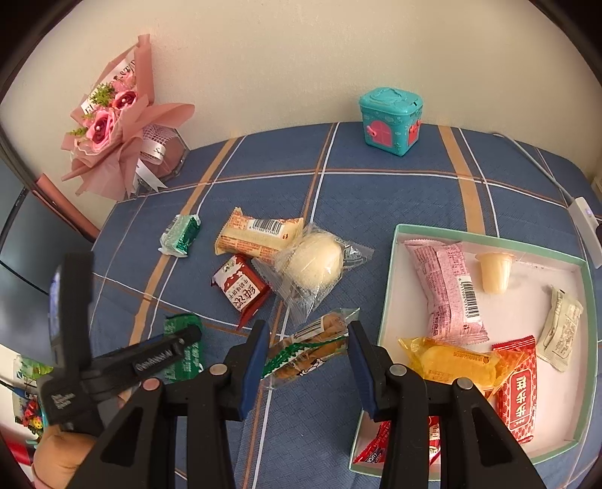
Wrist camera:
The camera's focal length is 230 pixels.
Of the teal tin at (391, 113) and the mint-green packet at (187, 369), which lies nearer to the camera?

Pretty sure it's the mint-green packet.

Estimate the round bun at (314, 265)'s real width, not how big it looks in the image.

roughly 0.046 meters

Who is nearer to the camera, the pink packet at (454, 319) or the pink bouquet at (143, 131)?

Looks like the pink packet.

Calculate the distance from the round bun at (314, 265) to the pink bouquet at (143, 131).

The distance is about 0.363 meters.

